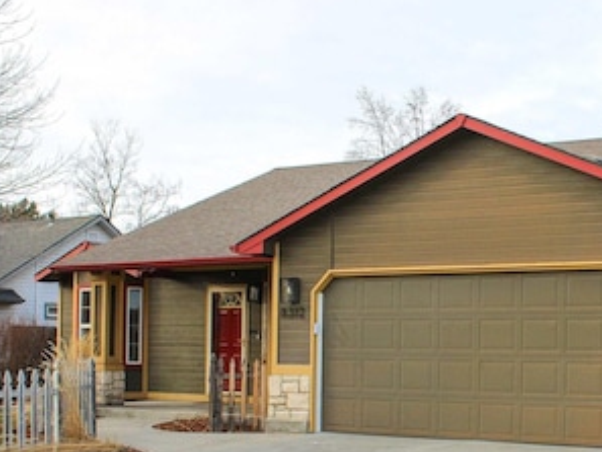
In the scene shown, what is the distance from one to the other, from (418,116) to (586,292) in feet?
103

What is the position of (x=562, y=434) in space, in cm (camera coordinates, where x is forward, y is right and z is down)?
(1273, 326, 261)

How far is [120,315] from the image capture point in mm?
21196

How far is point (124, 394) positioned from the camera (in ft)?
67.9

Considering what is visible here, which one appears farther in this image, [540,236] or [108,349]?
[108,349]

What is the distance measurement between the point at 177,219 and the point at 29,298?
13.1m

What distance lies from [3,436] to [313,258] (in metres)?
5.06

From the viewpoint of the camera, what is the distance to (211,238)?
1991 centimetres

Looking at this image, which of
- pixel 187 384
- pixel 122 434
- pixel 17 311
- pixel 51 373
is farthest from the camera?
pixel 17 311

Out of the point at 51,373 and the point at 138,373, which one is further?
the point at 138,373

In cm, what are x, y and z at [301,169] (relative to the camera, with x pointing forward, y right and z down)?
(2383, 2, -126)

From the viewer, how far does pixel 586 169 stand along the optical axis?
41.5 ft

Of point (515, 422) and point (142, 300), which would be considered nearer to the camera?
point (515, 422)

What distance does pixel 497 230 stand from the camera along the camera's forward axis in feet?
44.4

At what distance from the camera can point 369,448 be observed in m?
13.0

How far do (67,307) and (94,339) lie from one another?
1.56m

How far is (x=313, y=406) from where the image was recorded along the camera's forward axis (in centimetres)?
1481

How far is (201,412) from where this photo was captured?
18359mm

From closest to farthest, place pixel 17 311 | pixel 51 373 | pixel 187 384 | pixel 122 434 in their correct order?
pixel 51 373, pixel 122 434, pixel 187 384, pixel 17 311

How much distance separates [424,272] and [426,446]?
8.04ft

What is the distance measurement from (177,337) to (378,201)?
728 centimetres

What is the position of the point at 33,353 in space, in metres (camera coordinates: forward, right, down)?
(24.18, -5.96, 2.89)

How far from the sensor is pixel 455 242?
13902mm
